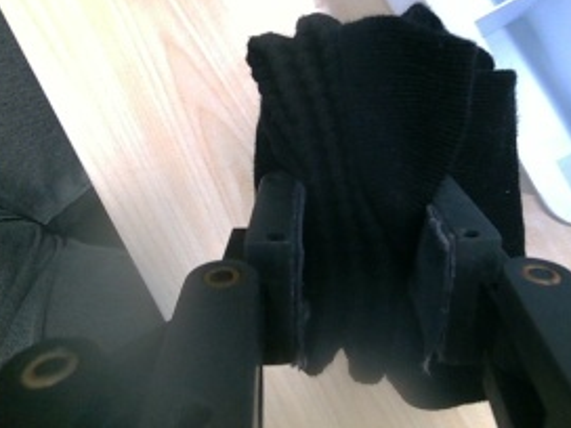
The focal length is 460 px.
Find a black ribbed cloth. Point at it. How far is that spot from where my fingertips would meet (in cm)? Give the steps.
Where the fingertips would meet: at (348, 202), depth ≈ 11.2 cm
Black ribbed cloth: at (389, 110), depth ≈ 9.5 cm
Ahead = object depth - fingertip depth = 9.5 - 11.2 = -1.7 cm
Right of the fingertips ≈ 0.7 cm
Down from the fingertips ≈ -2.0 cm
Distance = √(ahead² + right² + down²) = √((-1.7)² + 0.7² + (-2.0)²) = 2.7 cm
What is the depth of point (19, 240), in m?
0.337
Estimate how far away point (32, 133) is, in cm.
33.1
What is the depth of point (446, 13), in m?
0.151
